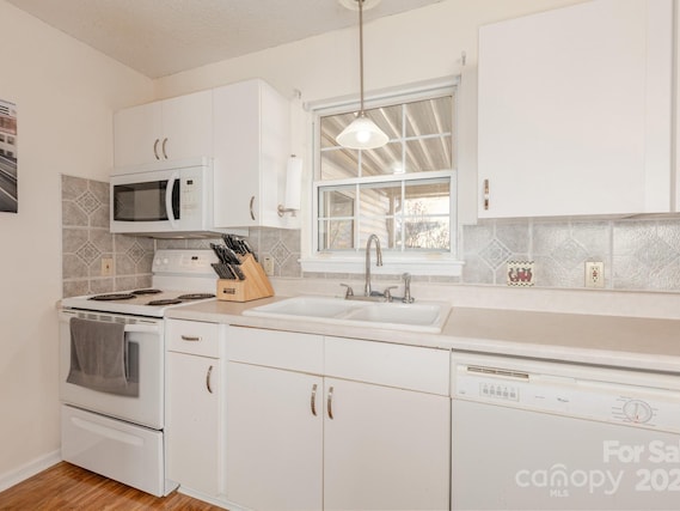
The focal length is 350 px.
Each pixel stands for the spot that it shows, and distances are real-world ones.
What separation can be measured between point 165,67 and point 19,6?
30.5 inches

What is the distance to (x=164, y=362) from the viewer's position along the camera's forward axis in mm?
1693

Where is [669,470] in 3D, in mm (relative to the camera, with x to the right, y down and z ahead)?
(944, 615, 975)

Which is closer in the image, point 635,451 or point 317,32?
point 635,451

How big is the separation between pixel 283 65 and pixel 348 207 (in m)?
1.00

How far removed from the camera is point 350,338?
1.34 m

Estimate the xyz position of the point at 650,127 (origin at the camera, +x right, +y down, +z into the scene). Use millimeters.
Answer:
(1101, -453, 1208)

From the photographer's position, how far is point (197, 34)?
208 centimetres

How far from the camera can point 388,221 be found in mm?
2098

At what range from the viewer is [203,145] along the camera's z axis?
6.78 ft

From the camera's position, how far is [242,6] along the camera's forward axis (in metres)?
1.84

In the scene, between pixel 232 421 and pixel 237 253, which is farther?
pixel 237 253

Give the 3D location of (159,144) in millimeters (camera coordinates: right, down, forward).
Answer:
(-1131, -697, 2181)

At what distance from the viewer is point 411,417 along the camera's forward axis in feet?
4.08

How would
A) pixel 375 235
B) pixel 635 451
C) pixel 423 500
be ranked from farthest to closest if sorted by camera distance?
pixel 375 235, pixel 423 500, pixel 635 451

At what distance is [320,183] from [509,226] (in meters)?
1.13

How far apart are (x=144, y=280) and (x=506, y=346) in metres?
2.46

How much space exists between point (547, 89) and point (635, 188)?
485mm

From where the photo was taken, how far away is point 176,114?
2.13 metres

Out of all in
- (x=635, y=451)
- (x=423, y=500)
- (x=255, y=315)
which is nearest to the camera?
(x=635, y=451)

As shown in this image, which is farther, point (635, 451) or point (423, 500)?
point (423, 500)

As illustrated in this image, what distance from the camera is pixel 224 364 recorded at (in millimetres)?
1583

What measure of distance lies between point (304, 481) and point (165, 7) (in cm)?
242
